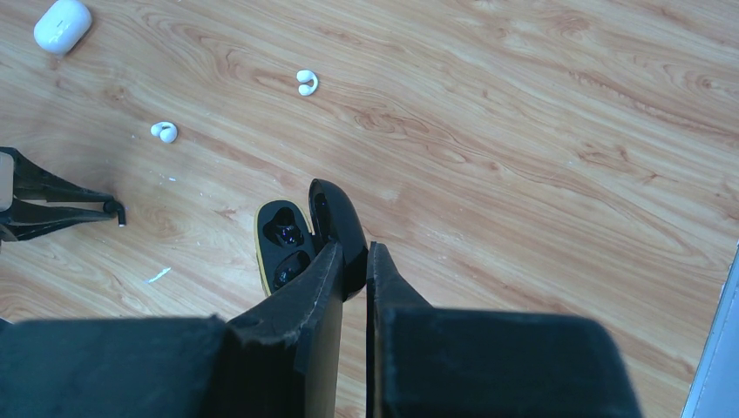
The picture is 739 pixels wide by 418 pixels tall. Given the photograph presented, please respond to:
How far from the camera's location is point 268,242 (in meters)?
0.151

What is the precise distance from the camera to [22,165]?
31.3 cm

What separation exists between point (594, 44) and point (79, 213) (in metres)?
0.577

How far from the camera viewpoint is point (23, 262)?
40.7cm

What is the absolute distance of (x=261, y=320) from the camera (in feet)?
0.246

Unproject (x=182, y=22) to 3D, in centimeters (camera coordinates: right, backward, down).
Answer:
(-21.7, -44.0, -21.9)

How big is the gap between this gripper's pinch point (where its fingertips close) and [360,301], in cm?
25.5

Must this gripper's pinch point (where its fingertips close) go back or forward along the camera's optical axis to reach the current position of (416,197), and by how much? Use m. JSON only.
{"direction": "forward", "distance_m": 0.254}

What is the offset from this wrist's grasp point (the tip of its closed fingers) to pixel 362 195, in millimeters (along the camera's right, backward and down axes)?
(2, -256, -30)

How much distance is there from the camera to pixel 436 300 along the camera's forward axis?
0.389 meters

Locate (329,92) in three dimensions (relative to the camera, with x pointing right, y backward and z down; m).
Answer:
(-0.040, -0.422, -0.129)

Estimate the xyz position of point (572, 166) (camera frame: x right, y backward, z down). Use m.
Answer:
(0.224, -0.403, -0.043)

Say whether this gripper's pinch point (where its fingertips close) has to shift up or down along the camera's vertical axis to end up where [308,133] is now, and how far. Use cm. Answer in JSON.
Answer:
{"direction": "up", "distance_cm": 9.9}

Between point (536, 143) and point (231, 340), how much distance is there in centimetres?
42.6

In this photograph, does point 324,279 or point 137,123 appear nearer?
point 324,279

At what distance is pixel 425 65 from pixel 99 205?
1.280 feet

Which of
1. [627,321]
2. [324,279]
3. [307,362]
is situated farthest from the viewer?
[627,321]

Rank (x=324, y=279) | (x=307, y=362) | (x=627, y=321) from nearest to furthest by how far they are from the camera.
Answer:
(x=307, y=362) < (x=324, y=279) < (x=627, y=321)

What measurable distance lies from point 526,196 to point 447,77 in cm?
15.8

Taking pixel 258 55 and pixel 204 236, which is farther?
pixel 258 55

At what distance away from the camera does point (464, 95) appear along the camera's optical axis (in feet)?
1.367

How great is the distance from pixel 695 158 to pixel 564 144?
14.1 centimetres

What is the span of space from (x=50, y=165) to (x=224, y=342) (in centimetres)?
51.5

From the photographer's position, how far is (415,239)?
398 millimetres

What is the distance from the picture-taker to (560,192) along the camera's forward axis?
0.399 m

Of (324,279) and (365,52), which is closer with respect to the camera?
(324,279)

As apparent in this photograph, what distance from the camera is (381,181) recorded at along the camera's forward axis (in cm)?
40.7
